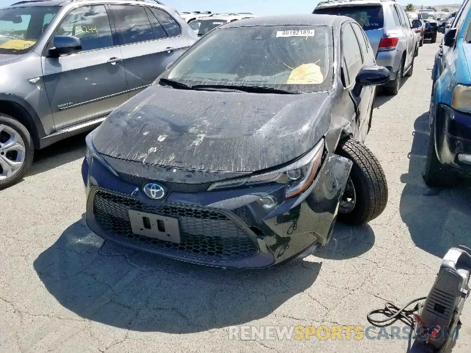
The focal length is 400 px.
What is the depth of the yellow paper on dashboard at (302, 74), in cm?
303.7
